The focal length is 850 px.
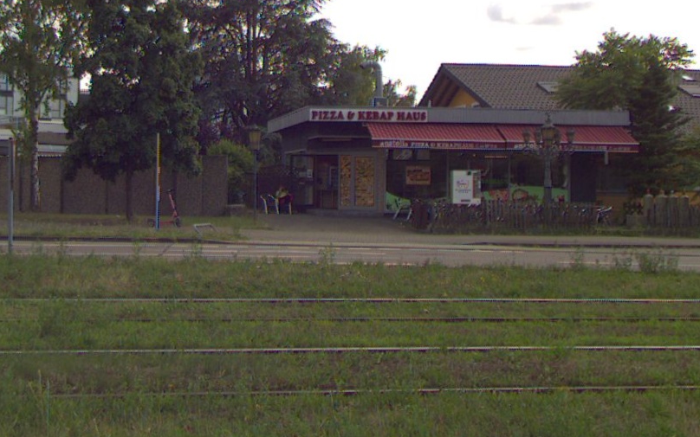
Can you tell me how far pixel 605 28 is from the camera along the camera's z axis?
34.8m

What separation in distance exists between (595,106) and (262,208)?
12.8m

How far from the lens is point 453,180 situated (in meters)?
28.1

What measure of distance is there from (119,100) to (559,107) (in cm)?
1615

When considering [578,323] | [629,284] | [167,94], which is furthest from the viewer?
[167,94]

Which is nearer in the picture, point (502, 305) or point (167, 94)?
point (502, 305)

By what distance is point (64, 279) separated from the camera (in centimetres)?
1060

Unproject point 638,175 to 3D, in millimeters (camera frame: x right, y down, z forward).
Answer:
(10170, -1570, 33162)

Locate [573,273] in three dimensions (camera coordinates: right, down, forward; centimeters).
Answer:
(306, 72, 1283)

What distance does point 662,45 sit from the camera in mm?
34626

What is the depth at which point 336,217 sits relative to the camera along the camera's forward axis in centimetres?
2972

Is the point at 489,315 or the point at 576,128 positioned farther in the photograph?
the point at 576,128

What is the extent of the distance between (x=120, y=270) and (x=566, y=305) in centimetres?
565

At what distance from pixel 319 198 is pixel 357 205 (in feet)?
11.0

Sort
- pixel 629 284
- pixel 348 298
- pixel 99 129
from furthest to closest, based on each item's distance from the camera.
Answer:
pixel 99 129 > pixel 629 284 > pixel 348 298

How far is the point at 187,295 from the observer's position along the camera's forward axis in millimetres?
10186

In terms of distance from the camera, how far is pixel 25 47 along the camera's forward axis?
90.6ft

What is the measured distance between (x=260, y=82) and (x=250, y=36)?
6973mm

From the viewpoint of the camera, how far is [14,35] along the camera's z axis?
28843 mm

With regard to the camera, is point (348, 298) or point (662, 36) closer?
point (348, 298)

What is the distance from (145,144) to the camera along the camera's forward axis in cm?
2705

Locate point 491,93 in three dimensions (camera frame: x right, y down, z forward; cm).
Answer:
(623, -545, 3998)

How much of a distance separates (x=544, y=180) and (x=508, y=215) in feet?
19.3
